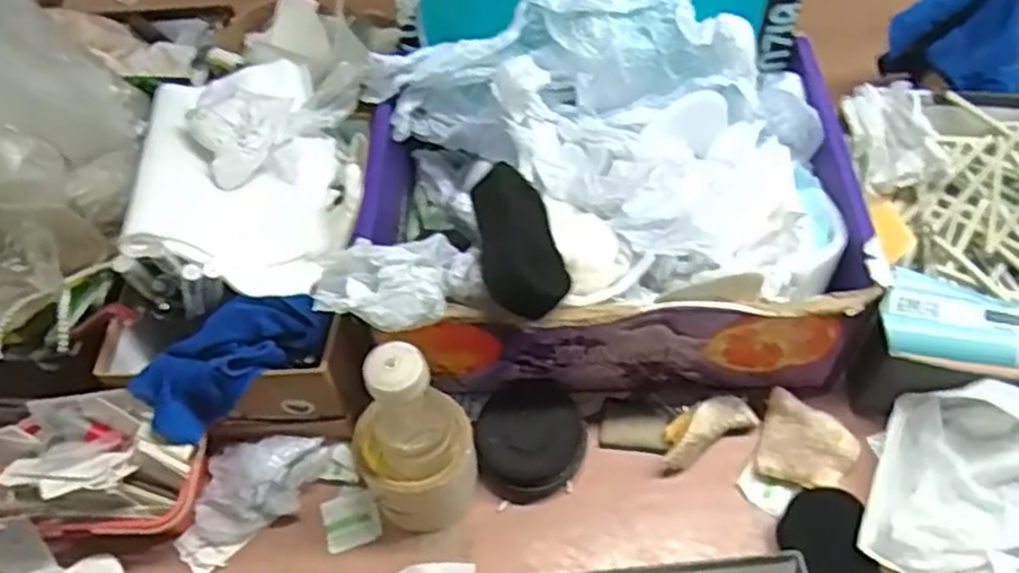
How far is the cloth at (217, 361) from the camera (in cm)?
63.9
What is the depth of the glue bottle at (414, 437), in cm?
59.1
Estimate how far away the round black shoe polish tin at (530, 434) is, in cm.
66.2
